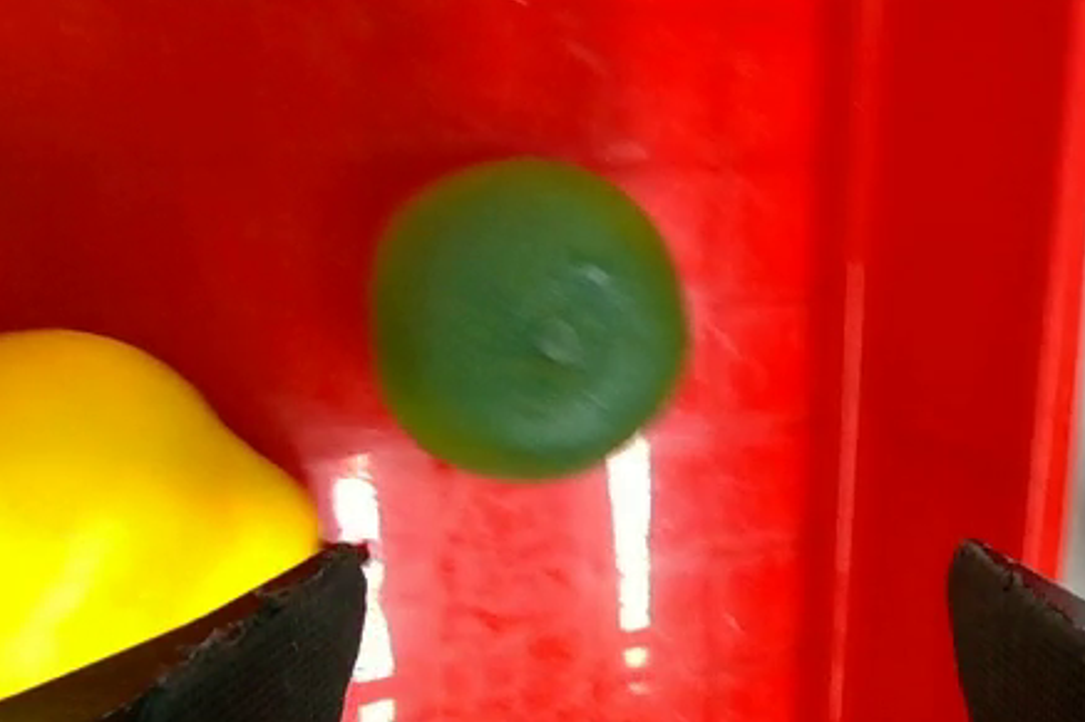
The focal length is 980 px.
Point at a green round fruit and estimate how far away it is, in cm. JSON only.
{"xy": [527, 316], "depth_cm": 20.2}
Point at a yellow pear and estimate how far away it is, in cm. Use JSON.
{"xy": [45, 514], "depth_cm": 17.6}
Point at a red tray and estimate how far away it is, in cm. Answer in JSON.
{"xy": [954, 217], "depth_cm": 25.2}
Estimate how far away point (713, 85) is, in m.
0.260
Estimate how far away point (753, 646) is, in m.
0.306
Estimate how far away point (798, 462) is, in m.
0.296
